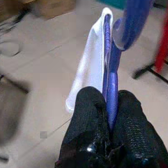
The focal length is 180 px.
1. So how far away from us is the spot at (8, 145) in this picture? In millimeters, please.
916 mm
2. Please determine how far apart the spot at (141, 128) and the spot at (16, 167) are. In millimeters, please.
926 mm
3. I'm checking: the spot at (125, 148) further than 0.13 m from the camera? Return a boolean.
False
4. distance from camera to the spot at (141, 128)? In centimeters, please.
6.5 cm
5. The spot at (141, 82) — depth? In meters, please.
1.063 m
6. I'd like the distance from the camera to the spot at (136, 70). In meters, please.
1.128 m
